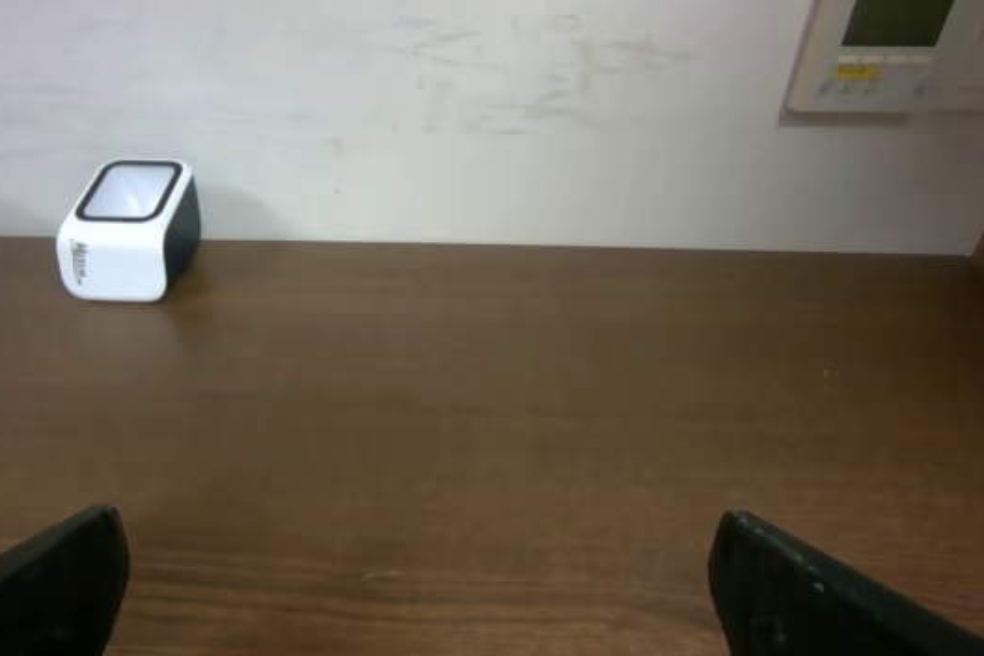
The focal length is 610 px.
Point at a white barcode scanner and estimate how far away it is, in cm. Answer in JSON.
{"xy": [127, 230], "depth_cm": 48.8}
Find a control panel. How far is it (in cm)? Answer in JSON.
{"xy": [915, 43], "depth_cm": 51.5}
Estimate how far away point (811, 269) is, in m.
0.590
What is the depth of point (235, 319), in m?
0.489
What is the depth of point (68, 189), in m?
0.614
